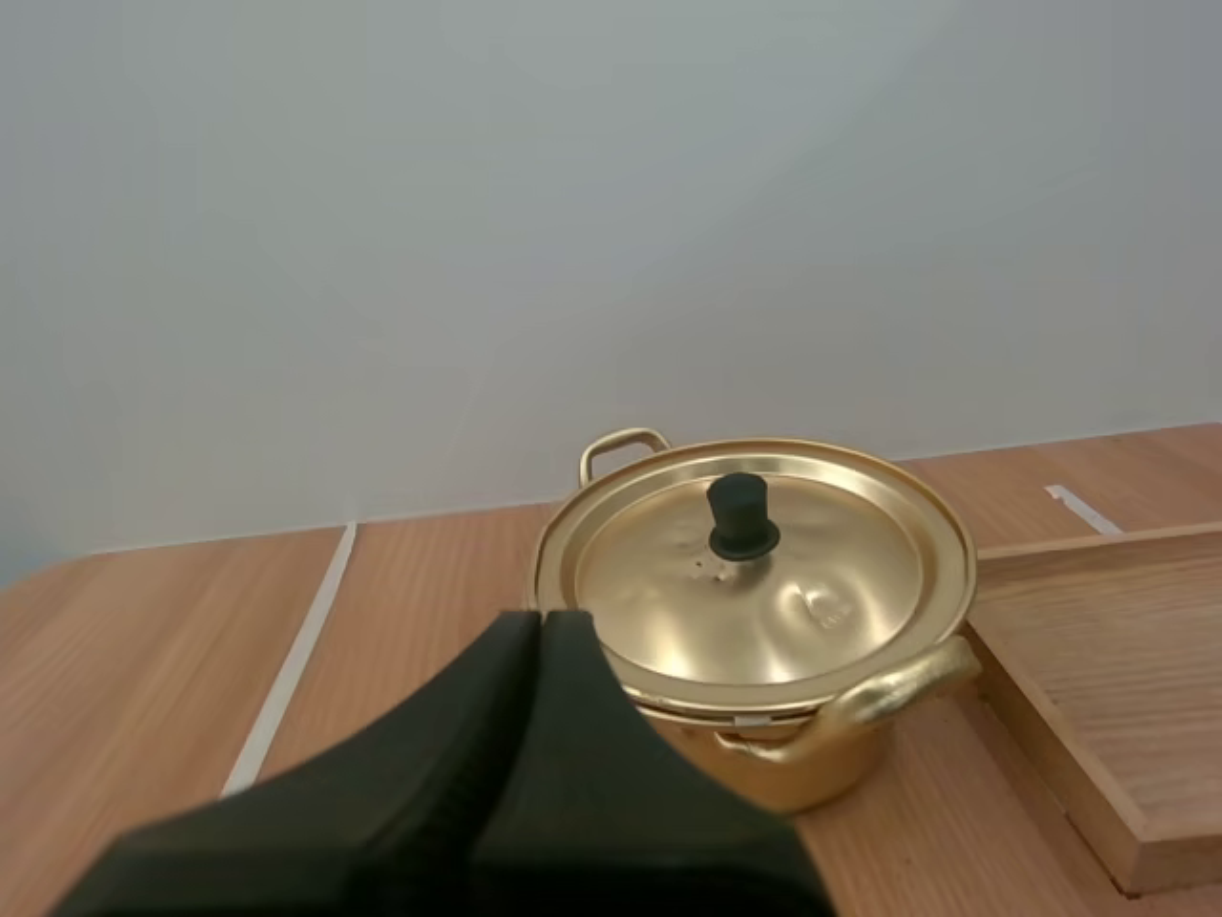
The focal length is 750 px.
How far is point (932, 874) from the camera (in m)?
0.247
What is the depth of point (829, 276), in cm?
45.8
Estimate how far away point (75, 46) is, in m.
0.369
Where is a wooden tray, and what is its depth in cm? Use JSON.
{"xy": [1096, 631], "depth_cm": 33.2}
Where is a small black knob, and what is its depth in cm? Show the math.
Pixel: (745, 533)
Opposite edges: (741, 472), (744, 560)
Size in the image = √((744 − 741)² + (560 − 472)²) = 88 px
True size ≈ 3.4 cm
Distance = focal length × true size ÷ size in the image = 750 × 3.4 ÷ 88 = 29.0 cm
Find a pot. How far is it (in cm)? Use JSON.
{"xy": [778, 587], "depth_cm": 27.1}
